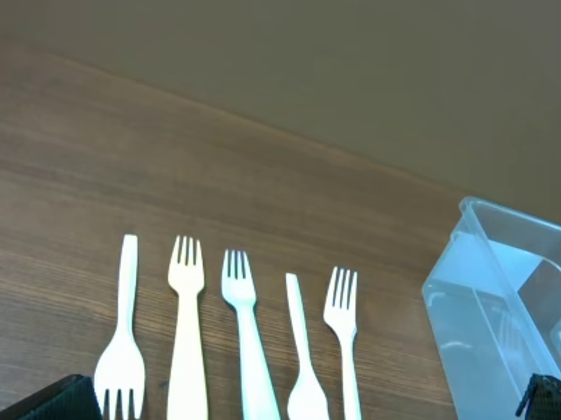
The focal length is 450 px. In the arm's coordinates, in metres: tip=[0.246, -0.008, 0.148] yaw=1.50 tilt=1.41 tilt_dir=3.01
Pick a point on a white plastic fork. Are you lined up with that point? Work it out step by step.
White plastic fork: at (121, 362)
Going straight down, the gripper lands: below the picture
Error right in the picture: about -0.061 m
Error up in the picture: about 0.110 m
Picture right, in the arm's axes = (cos(yaw), sin(yaw)) = (cos(1.50), sin(1.50)) = (0.071, 0.997)
Picture up, in the arm's axes = (-sin(yaw), cos(yaw)) = (-0.997, 0.071)
Move = error right * picture right + error up * picture up = -0.061 * (0.071, 0.997) + 0.110 * (-0.997, 0.071) = (-0.114, -0.053) m
Goal = tip + move = (0.246, -0.008) + (-0.114, -0.053) = (0.132, -0.061) m
Distance to move = sqrt((-0.114)^2 + (-0.053)^2) = 0.126 m
Lined up (within 0.02 m)? 0.126 >= 0.02, so no
